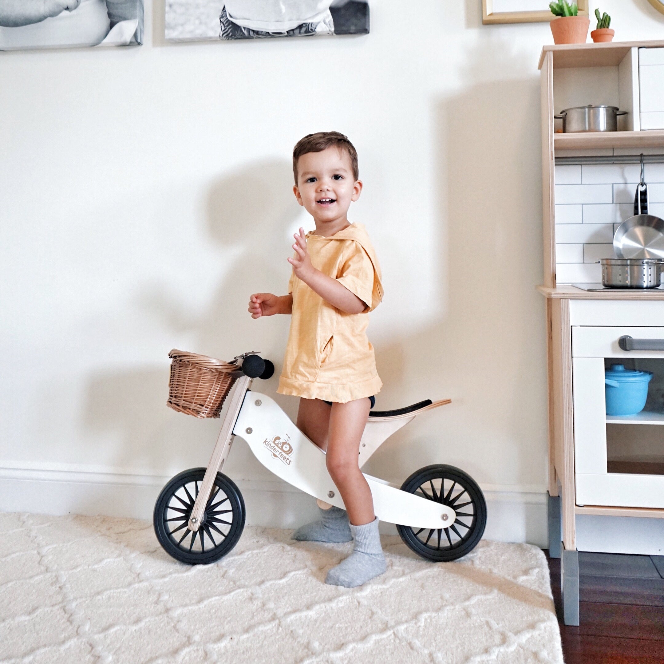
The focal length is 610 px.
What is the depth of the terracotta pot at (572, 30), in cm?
162.0
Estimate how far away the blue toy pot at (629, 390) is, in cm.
148.1
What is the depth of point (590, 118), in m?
1.64
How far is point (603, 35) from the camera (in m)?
1.63
